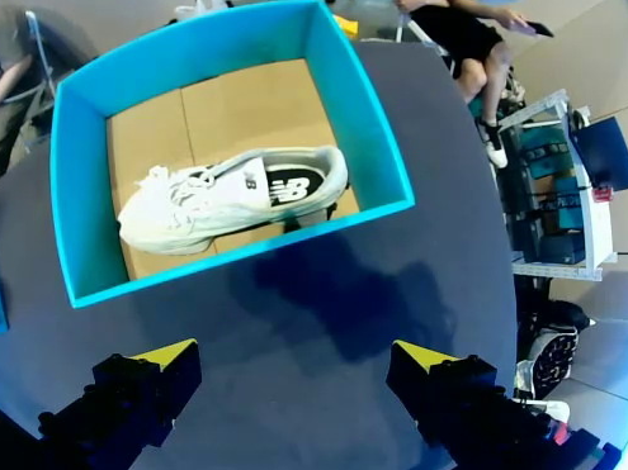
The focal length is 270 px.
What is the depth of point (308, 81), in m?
0.37
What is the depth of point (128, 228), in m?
0.28
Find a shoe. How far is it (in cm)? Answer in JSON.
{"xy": [235, 198], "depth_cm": 26.1}
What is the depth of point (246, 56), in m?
0.33
